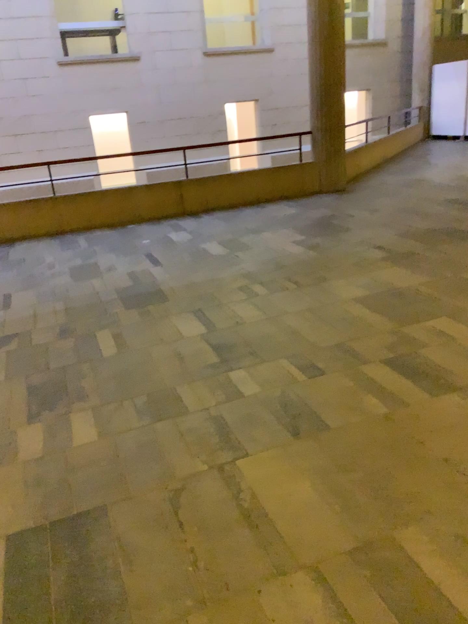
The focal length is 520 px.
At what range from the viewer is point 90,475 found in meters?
2.19

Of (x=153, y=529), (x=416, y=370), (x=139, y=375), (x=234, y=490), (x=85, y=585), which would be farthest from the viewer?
(x=139, y=375)

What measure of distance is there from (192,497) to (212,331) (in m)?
1.61

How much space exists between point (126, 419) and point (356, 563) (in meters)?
1.33

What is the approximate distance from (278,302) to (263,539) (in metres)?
2.31

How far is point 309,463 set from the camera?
214 centimetres

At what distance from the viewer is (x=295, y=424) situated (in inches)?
95.3

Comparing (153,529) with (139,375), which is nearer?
(153,529)

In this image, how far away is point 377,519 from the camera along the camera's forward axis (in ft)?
5.97

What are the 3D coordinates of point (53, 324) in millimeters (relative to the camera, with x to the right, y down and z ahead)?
(-1347, 143, 3883)

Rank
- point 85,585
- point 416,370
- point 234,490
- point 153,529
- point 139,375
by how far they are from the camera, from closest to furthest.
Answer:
point 85,585 → point 153,529 → point 234,490 → point 416,370 → point 139,375

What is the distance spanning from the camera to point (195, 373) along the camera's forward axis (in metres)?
2.98

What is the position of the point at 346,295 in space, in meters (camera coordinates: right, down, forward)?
(0.87, -0.08, 3.96)

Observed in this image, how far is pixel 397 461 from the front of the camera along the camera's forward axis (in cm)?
211

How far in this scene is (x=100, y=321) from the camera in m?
3.86

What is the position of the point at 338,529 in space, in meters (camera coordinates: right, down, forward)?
(0.37, 0.78, 1.79)

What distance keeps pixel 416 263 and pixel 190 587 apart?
3.63m

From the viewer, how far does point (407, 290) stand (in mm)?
3957

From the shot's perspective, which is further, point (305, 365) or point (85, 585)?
point (305, 365)

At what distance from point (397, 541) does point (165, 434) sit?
3.70 ft

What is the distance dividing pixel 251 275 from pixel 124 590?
127 inches

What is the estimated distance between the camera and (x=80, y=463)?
2.28m

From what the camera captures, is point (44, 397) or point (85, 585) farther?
point (44, 397)
